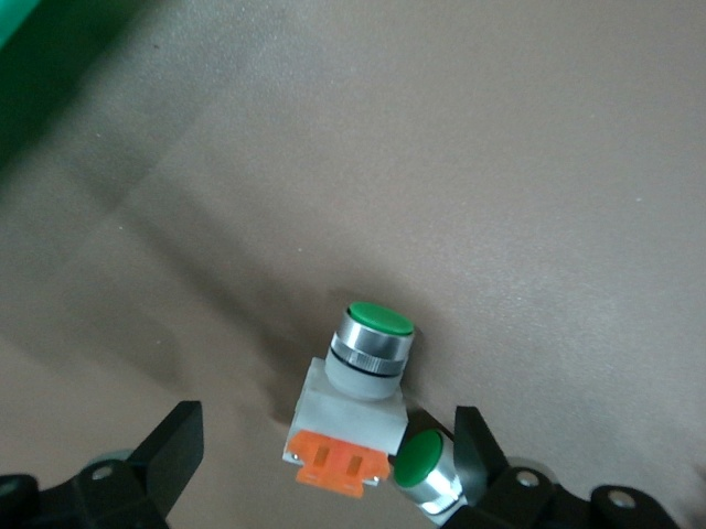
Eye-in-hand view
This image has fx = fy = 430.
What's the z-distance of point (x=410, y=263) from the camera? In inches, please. 6.3 inches from the camera.
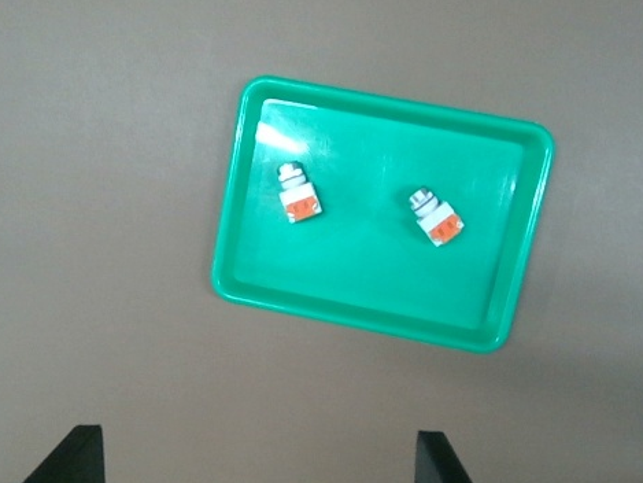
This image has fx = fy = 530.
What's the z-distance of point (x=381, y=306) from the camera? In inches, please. 24.4 inches from the camera.
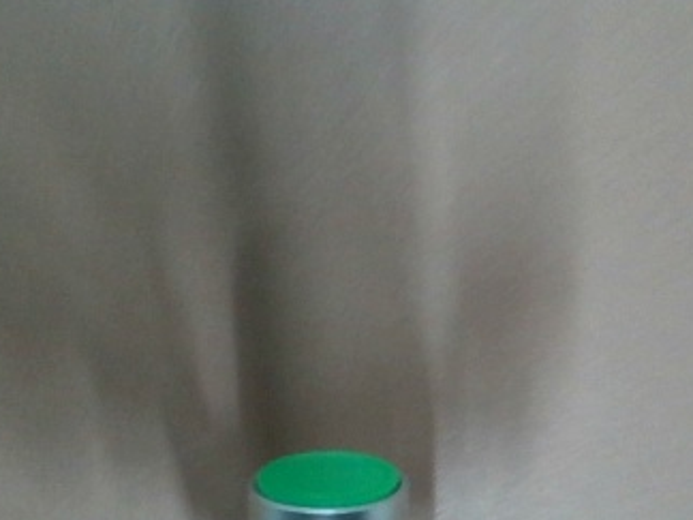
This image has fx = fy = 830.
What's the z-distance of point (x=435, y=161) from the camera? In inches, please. 6.4 inches from the camera.
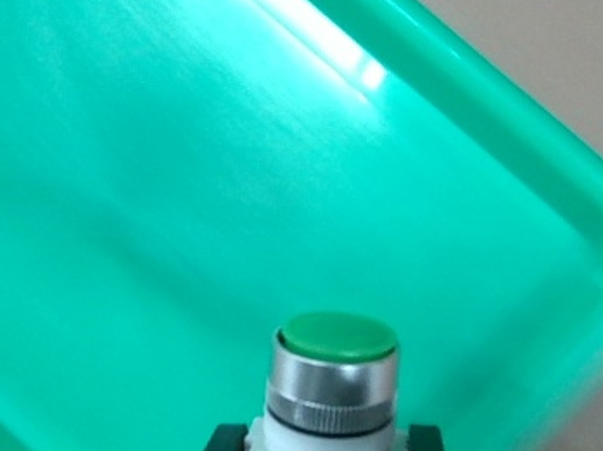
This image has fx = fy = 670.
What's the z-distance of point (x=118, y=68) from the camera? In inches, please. 10.2 inches from the camera.
